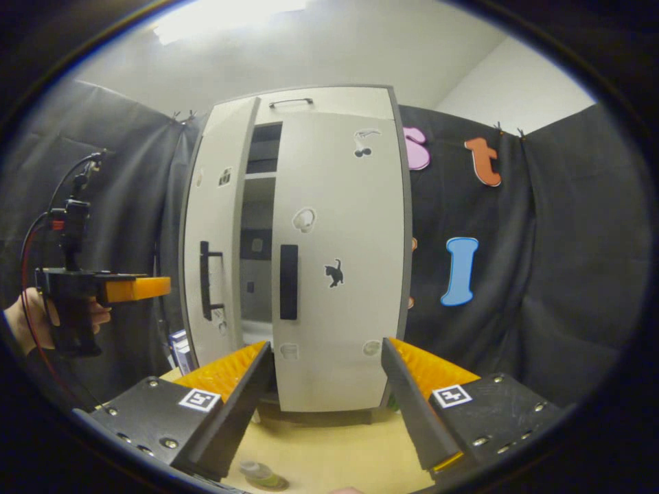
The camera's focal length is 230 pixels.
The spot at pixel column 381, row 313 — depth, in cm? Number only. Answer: 39
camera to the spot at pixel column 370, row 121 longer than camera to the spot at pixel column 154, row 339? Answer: no
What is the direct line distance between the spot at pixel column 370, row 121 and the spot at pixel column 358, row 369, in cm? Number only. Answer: 61
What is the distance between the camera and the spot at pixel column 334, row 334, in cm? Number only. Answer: 39
